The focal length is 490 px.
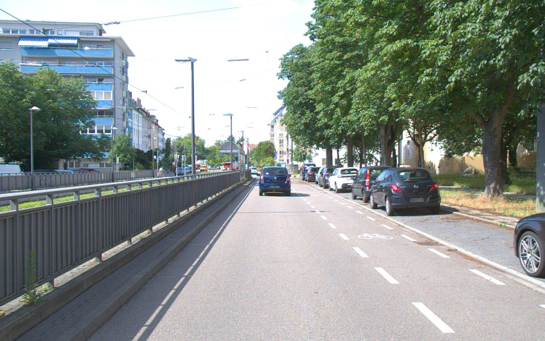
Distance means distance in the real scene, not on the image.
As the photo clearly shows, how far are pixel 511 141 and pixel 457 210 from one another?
43.8ft

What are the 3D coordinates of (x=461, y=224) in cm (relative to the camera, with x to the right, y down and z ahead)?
(496, 136, 1274)

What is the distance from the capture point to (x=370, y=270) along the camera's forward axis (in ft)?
24.5

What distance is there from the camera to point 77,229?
5.68 metres

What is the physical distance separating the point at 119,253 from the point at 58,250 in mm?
2055

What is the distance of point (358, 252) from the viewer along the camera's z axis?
9062 millimetres

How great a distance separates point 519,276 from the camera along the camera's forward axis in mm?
7133

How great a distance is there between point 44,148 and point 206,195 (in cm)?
4301

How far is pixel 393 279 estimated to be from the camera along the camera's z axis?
6.75 meters

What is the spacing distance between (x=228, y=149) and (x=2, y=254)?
34280 mm

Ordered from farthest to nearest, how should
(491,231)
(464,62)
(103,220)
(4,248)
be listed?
1. (464,62)
2. (491,231)
3. (103,220)
4. (4,248)

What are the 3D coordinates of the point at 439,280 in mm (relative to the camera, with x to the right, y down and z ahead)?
(2340, 1463, 6799)

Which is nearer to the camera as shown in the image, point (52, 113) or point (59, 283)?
point (59, 283)

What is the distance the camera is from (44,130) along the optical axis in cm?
5239

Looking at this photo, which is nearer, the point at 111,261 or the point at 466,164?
the point at 111,261

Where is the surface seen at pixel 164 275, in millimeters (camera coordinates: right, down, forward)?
(-1507, 1396, 6846)

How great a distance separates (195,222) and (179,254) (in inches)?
149

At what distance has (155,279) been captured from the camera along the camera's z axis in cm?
667

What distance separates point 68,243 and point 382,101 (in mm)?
23604

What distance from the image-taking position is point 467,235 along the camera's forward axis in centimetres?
1100

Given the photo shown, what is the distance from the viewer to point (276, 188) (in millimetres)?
24814

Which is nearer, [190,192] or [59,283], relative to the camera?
[59,283]

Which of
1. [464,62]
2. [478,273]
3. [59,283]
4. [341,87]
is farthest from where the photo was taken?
[341,87]
